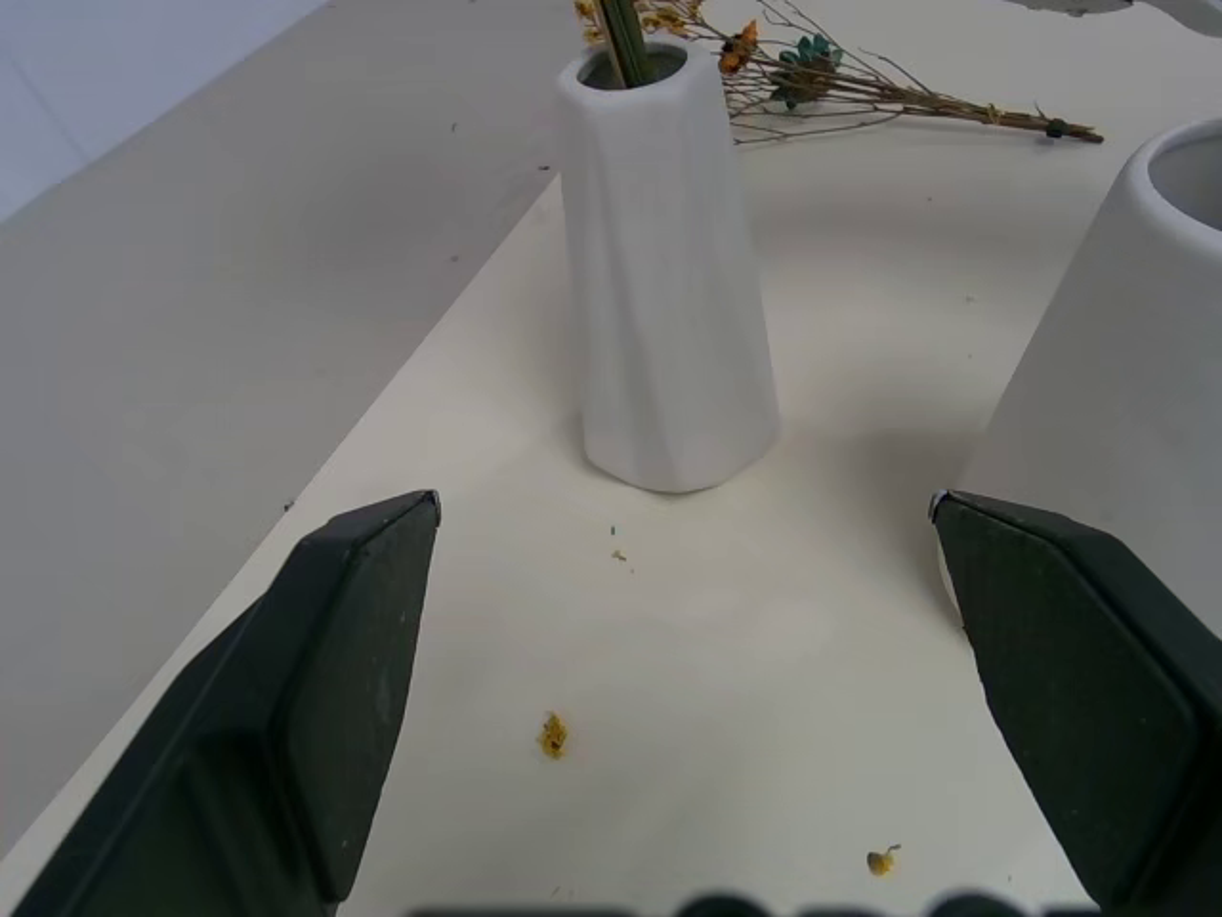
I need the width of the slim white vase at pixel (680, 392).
5.8 centimeters
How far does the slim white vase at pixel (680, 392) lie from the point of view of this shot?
26.2 centimeters
